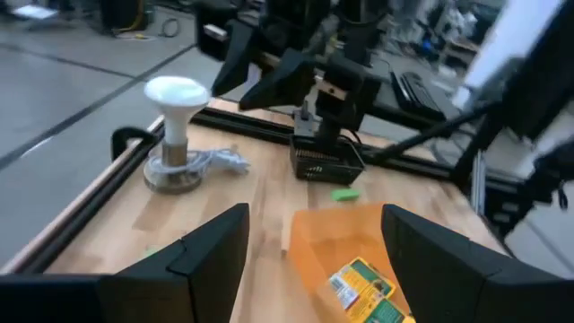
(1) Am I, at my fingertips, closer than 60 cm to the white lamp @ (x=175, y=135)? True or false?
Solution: true
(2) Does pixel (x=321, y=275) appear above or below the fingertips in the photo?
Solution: below
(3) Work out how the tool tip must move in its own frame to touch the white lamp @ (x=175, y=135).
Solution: left by 19.2 cm, down by 5.7 cm, forward by 34.8 cm
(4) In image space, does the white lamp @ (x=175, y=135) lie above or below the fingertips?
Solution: above
